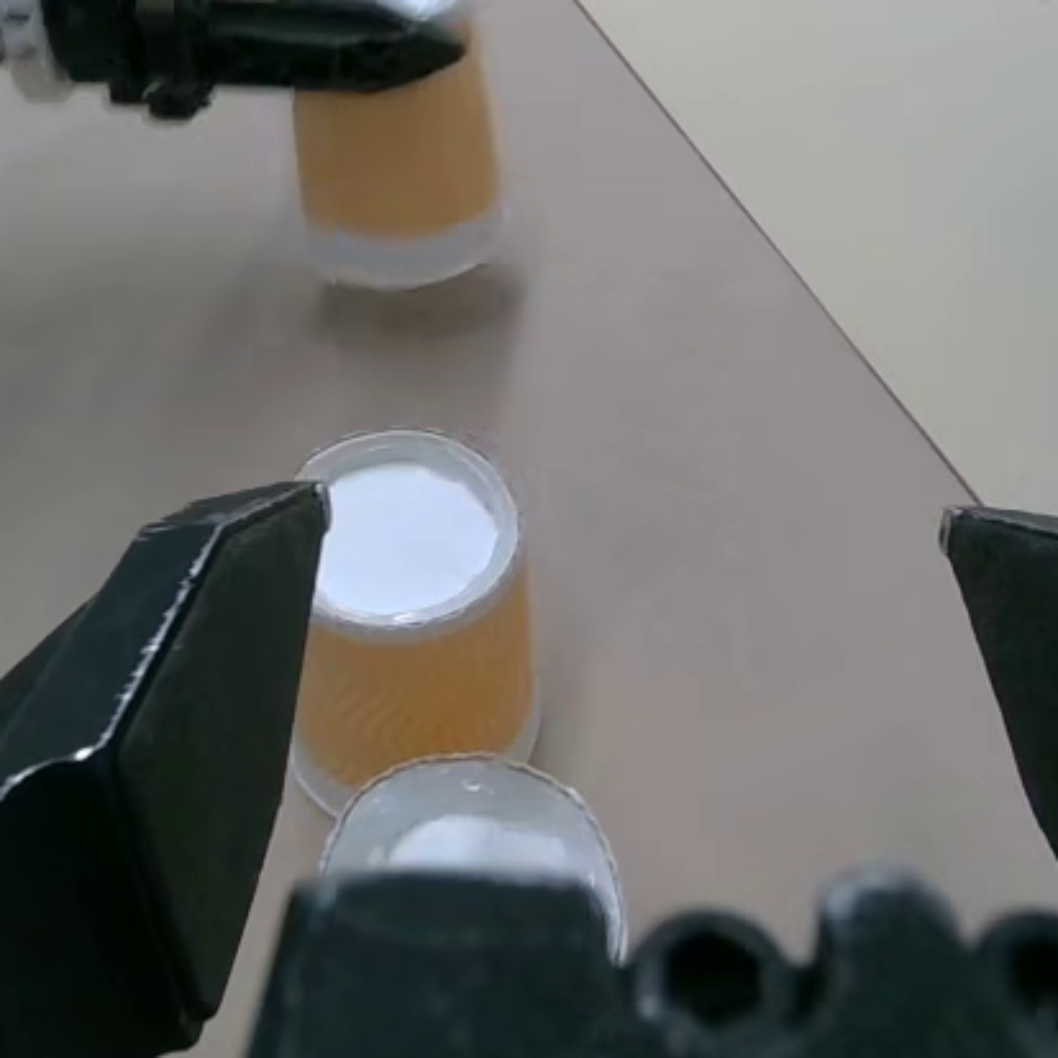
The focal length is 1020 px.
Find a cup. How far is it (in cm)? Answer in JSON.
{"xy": [454, 813], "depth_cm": 18.1}
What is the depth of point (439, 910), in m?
0.048
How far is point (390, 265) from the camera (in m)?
0.339
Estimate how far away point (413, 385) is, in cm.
35.3
